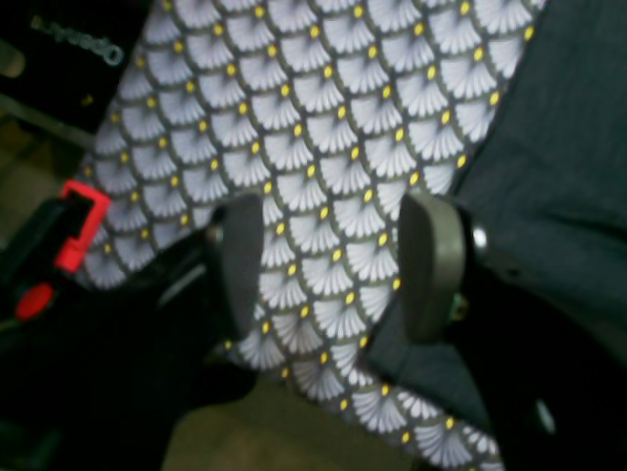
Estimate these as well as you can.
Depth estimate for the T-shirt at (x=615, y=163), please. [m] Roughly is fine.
Estimated at 0.18 meters.
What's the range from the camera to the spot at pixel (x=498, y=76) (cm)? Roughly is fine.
The camera is 20 centimeters from the spot at pixel (x=498, y=76).
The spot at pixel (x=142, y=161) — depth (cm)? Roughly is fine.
Roughly 24 centimeters from the viewpoint.
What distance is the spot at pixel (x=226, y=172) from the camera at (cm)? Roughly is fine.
Somewhere near 23 centimeters.
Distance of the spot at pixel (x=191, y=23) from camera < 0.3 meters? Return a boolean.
True
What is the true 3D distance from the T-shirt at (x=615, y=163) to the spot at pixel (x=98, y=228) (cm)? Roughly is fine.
~32 centimeters
